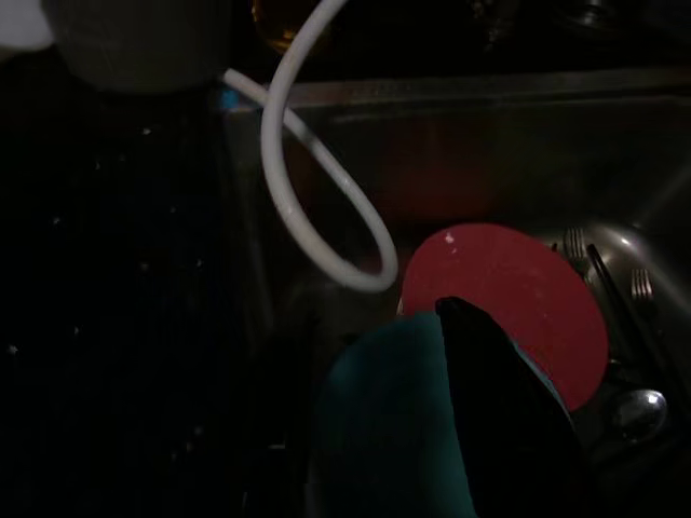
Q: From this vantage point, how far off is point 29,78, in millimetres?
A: 275 mm
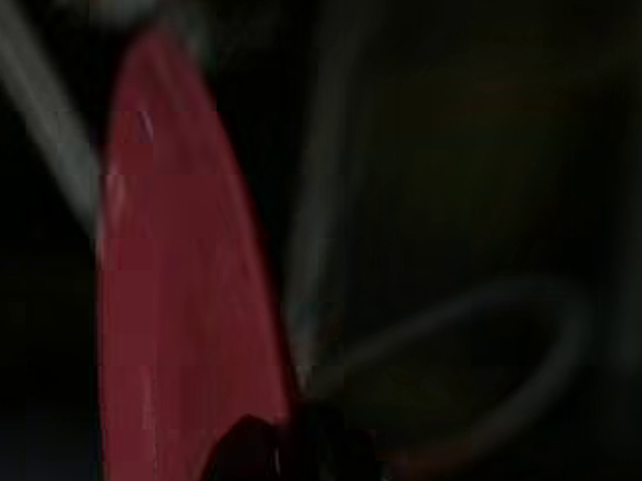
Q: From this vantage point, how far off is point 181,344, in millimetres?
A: 170 mm
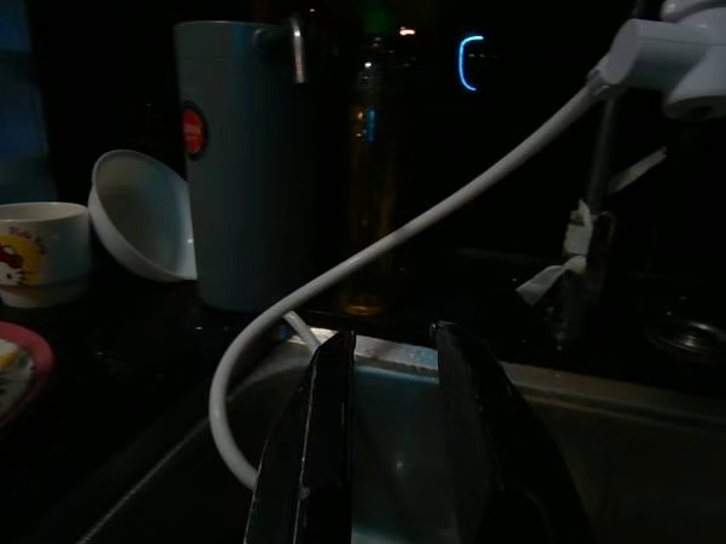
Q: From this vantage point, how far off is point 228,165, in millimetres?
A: 396 mm
